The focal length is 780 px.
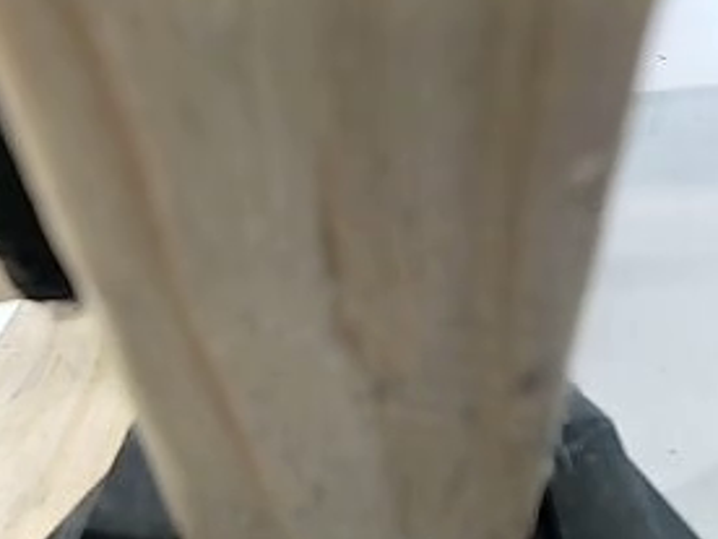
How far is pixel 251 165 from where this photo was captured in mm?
77

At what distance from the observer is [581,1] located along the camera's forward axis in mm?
69

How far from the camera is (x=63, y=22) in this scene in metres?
0.07

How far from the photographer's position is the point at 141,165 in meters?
0.08

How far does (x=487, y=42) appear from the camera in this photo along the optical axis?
7.5 centimetres

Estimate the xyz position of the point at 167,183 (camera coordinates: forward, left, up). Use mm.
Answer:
(77, 18, 8)

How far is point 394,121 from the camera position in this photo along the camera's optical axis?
3.08 inches

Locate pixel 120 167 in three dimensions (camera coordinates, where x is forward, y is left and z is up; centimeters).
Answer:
(7.6, 2.2, 0.9)

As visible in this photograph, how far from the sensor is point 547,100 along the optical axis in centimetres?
7.4

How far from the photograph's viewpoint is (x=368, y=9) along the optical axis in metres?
0.08

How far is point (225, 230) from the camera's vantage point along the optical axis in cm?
7.8

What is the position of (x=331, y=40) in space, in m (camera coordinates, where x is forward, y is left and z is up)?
(0.079, 0.003, 0.022)
